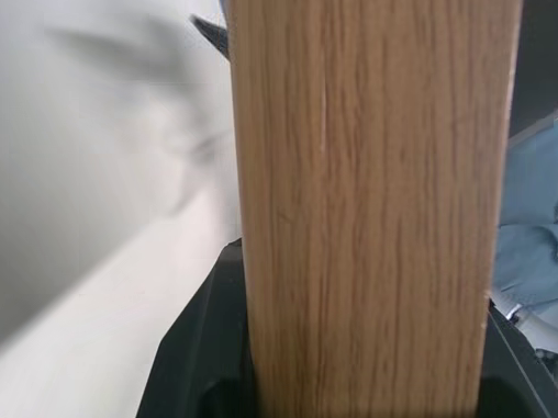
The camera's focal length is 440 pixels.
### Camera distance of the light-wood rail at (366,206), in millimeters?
Roughly 50 millimeters.

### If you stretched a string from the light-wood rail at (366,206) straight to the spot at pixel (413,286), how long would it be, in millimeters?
Roughly 12 millimeters.

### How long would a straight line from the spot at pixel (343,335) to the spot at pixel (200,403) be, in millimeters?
Roughly 20 millimeters.

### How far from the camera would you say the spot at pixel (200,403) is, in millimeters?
Roughly 54 millimeters.

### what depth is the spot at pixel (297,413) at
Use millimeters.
Roughly 56 millimeters.

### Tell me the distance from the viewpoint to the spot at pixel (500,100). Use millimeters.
Roughly 50 millimeters.

